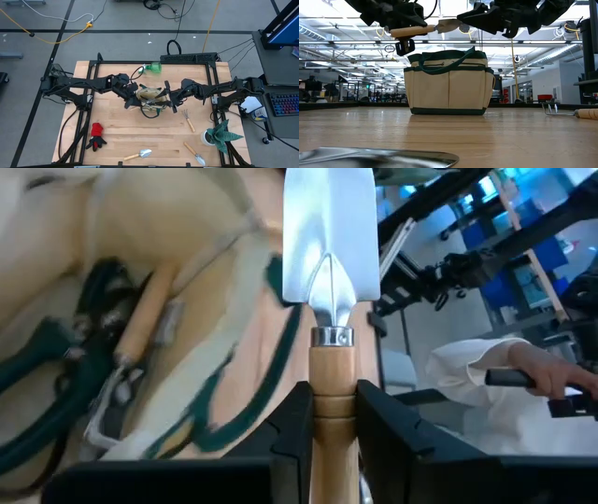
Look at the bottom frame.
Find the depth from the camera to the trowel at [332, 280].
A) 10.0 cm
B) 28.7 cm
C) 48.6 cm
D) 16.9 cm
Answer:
A) 10.0 cm
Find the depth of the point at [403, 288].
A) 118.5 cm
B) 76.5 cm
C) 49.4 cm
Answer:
B) 76.5 cm
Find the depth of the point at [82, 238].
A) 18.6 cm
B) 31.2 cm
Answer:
A) 18.6 cm
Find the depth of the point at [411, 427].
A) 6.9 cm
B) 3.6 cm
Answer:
A) 6.9 cm
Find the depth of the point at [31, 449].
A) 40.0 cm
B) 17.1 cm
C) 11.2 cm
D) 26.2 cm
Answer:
B) 17.1 cm
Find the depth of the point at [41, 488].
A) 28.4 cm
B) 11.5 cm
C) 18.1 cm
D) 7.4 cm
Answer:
C) 18.1 cm
